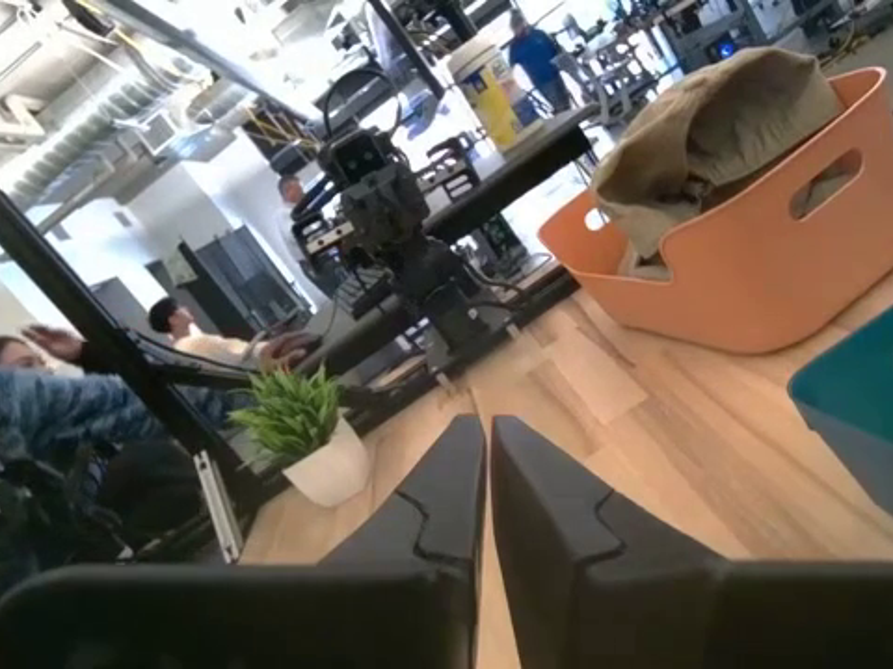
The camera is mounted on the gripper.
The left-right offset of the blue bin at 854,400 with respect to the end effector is 186 mm right.
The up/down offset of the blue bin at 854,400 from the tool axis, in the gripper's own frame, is 69 mm down.
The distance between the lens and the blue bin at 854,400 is 278 mm.
